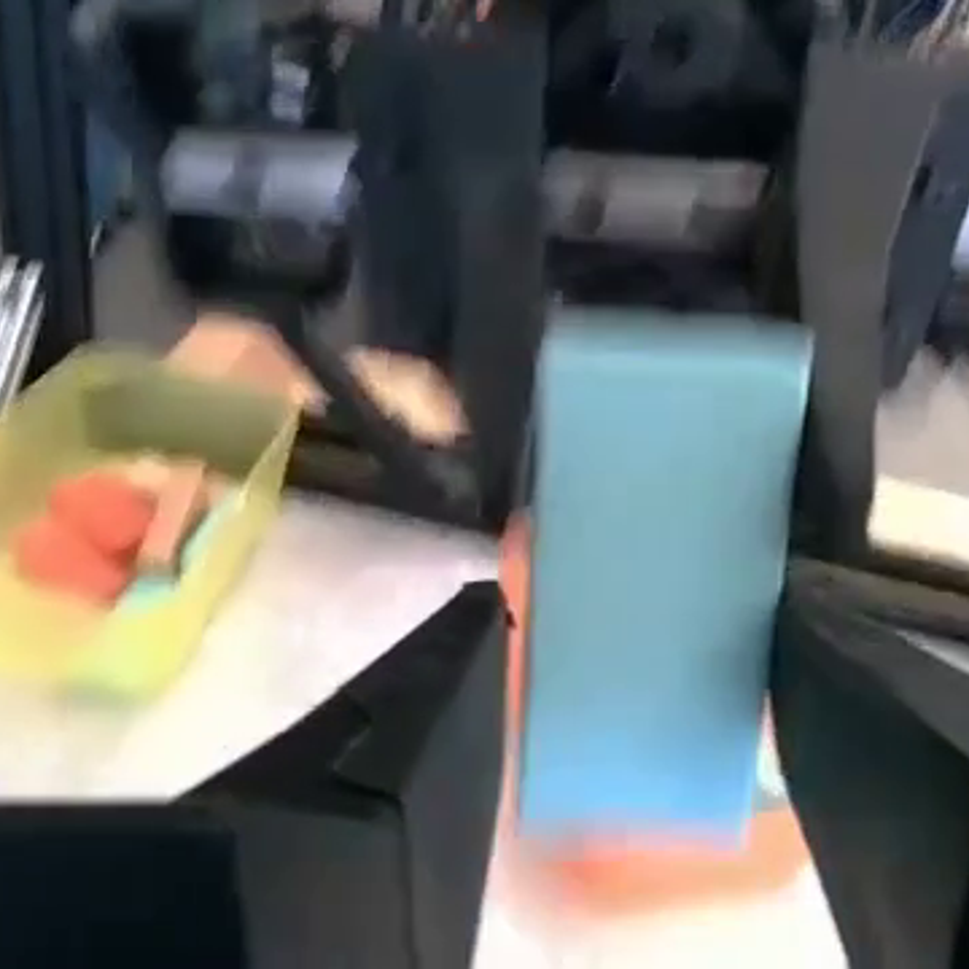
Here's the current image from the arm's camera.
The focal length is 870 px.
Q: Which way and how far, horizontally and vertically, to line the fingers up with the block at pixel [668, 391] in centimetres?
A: 0.2 right and 3.3 up
